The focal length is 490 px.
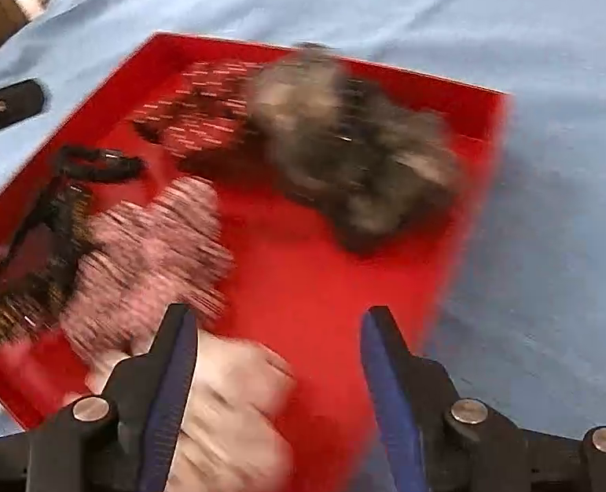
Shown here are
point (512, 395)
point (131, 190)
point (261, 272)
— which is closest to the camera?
point (512, 395)

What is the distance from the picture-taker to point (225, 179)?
25.6 centimetres

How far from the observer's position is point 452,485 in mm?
69

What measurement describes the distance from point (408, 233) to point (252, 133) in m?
0.09

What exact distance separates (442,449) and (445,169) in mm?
140

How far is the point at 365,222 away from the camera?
0.20m

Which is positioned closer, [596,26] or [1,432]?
[1,432]

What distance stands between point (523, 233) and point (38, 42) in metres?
0.49

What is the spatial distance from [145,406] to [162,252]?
0.12m

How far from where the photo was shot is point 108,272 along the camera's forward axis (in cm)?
20.4

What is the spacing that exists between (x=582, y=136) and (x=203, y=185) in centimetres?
19.9

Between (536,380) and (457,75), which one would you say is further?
(457,75)

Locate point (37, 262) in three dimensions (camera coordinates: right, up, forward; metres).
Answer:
(-0.127, -0.010, 0.209)

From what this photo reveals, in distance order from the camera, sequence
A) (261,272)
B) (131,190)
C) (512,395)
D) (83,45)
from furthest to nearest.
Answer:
1. (83,45)
2. (131,190)
3. (261,272)
4. (512,395)

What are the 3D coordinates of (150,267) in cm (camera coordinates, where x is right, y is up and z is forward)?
(-6.4, -1.0, 19.7)

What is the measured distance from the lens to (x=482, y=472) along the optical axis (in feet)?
0.23

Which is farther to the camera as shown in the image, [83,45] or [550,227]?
[83,45]

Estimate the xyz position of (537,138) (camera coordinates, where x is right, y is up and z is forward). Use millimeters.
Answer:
(126, 54, 233)

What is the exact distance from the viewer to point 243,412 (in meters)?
0.15

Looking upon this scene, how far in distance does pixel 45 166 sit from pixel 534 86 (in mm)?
299

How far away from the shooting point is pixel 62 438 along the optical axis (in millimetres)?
68

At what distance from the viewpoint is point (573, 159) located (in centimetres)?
22.0

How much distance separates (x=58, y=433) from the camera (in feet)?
0.23
